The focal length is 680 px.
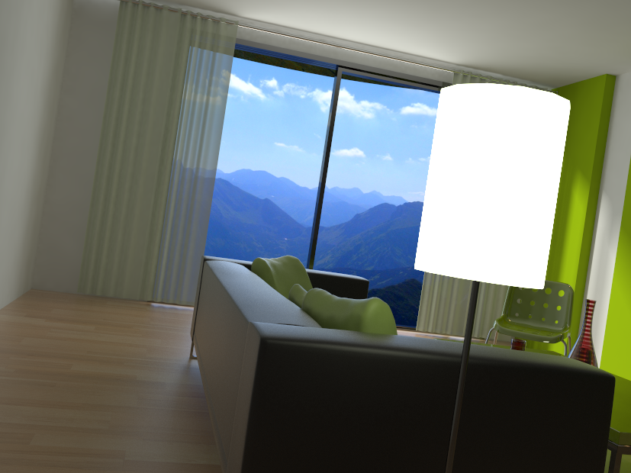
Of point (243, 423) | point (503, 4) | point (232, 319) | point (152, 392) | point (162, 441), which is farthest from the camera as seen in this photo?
point (503, 4)

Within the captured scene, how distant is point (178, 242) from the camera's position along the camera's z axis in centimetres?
602

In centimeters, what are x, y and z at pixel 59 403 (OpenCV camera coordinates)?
(-108, 71, 290)

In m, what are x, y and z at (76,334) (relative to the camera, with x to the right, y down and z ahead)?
(-1.51, 0.62, 4.32)

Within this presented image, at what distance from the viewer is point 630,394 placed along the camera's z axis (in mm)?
3086

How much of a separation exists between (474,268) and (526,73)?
18.4 feet

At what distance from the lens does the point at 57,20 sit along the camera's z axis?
525 cm

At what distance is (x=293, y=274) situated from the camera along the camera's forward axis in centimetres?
385

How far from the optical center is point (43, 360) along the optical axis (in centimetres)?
357

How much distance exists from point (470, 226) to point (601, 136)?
17.3ft

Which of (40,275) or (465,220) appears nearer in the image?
(465,220)

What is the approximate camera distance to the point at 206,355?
297cm

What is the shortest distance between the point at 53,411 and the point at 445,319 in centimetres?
449

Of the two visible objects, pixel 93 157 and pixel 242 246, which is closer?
pixel 93 157

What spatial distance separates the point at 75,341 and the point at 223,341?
2.07 metres

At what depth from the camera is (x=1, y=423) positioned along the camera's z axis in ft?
8.45

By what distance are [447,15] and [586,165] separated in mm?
2061

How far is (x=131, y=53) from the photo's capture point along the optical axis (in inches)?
230

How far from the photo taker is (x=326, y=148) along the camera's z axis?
6.44 meters

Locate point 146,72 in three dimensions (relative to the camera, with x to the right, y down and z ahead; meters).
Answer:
(-1.47, -1.43, 5.89)

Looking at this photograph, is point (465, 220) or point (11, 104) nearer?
point (465, 220)

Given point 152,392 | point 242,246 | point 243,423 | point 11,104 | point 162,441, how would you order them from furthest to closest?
point 242,246 → point 11,104 → point 152,392 → point 162,441 → point 243,423

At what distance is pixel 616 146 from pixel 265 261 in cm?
378
